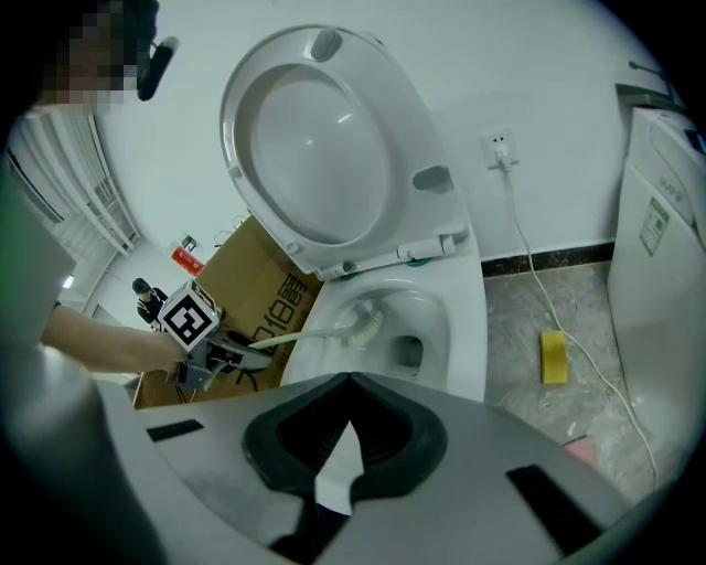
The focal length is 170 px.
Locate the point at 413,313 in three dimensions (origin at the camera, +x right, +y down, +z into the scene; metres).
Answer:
(0.130, 0.054, 0.345)

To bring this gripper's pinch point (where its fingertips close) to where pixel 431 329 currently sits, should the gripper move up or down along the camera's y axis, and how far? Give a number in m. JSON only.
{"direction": "down", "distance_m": 0.029}

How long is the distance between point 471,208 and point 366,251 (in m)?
0.348

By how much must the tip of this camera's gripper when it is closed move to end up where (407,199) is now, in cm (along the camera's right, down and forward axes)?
(7.6, -16.6, 8.4)

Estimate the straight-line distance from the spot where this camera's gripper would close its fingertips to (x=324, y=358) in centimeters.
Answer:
29.3

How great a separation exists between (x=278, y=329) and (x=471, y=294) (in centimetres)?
44.6

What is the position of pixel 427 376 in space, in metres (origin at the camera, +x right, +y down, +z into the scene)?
(0.150, 0.177, 0.296)

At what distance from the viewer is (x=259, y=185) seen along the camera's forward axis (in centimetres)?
26.4

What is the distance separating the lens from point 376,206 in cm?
22.1

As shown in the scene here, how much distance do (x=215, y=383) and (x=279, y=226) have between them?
0.388 m

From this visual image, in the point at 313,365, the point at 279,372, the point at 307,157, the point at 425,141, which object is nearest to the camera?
the point at 425,141

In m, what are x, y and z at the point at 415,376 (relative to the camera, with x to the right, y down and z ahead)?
(0.147, 0.207, 0.352)

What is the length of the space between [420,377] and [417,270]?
0.230 m

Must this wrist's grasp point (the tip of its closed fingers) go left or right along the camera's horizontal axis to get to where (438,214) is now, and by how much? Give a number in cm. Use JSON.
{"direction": "right", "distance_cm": 11.7}

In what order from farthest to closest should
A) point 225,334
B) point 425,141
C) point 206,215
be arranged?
point 206,215 > point 225,334 > point 425,141

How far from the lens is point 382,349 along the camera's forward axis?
1.361ft

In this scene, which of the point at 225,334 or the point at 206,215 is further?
the point at 206,215

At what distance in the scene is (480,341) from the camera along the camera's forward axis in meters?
0.152

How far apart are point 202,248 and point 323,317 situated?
5.056 ft

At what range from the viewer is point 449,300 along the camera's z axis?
205 mm

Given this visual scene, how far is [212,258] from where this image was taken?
0.321 m

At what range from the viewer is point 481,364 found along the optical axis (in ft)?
0.454

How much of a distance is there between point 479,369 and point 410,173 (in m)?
0.225

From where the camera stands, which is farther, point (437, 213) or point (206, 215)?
point (206, 215)

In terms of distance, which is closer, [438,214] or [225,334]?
[438,214]

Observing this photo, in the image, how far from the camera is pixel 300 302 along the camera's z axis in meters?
0.493

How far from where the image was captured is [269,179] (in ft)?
0.836
